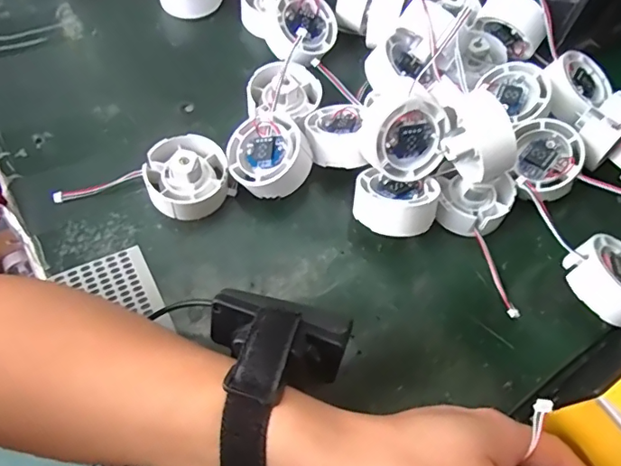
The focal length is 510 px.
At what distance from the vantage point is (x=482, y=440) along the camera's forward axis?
0.699ft

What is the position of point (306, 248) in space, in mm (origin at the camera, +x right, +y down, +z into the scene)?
(-3, 11, 343)

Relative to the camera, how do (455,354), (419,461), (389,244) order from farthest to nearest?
1. (389,244)
2. (455,354)
3. (419,461)

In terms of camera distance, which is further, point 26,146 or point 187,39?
point 187,39

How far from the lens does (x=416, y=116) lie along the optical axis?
1.050ft

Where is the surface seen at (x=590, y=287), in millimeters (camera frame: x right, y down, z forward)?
(171, 33, 307)

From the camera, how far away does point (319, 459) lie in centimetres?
20.7

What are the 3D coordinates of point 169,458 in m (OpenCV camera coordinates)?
(-0.065, 0.103, 0.231)

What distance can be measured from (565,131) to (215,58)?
0.283 metres

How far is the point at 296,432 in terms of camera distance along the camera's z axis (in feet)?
0.694

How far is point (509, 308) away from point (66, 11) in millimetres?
424

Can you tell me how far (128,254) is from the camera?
1.079ft

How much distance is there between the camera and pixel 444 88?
13.94 inches

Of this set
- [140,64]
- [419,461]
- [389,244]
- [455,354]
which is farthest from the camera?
[140,64]

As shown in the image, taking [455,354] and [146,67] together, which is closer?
[455,354]

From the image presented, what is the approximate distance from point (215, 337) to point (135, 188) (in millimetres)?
141

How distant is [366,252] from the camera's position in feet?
1.130

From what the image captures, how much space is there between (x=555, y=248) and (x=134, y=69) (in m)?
0.346

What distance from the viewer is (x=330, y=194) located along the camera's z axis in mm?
364

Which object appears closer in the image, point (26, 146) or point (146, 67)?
point (26, 146)

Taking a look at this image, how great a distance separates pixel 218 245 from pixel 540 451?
22.0cm

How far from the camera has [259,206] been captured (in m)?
0.352

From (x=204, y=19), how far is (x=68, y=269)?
247mm
